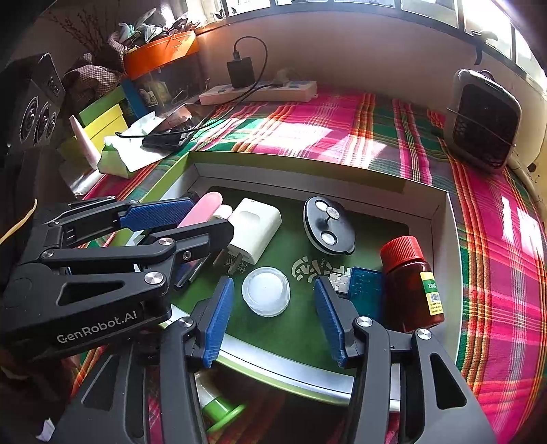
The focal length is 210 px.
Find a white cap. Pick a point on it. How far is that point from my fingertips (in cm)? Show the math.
Where the fingertips would meet: pixel (273, 286), depth ≈ 12.9 cm
White cap: pixel (265, 290), depth ≈ 11.7 cm
Ahead = object depth − fingertip depth = 11.7 − 12.9 = -1.2 cm
Right of the fingertips ≈ -0.5 cm
Down from the fingertips ≈ -0.2 cm
Total distance = √(ahead² + right² + down²) = √((-1.2)² + (-0.5)² + (-0.2)²) = 1.3 cm
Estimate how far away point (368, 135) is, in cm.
23.8
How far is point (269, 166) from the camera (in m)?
0.174
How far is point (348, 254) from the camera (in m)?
0.131
